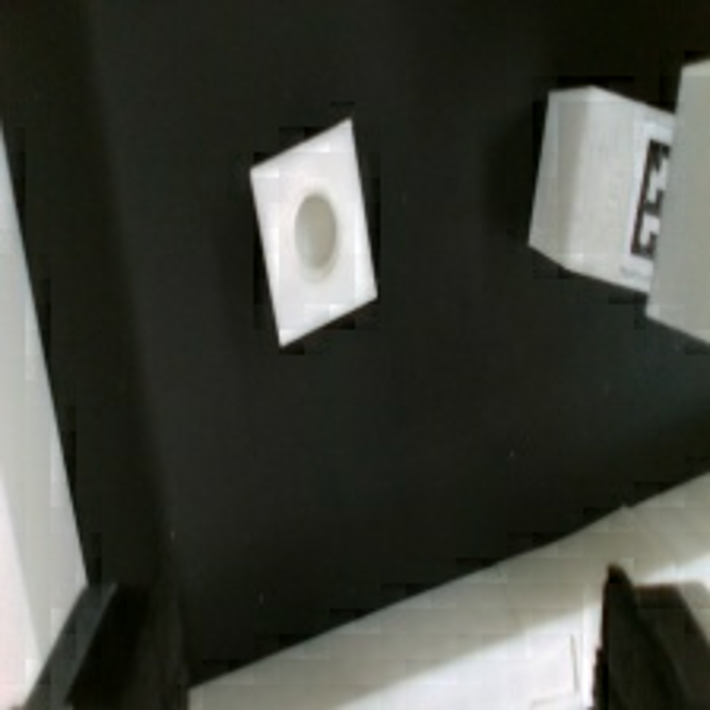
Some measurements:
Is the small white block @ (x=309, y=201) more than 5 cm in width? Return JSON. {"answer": false}
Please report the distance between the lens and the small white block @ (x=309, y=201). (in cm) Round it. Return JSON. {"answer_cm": 16}
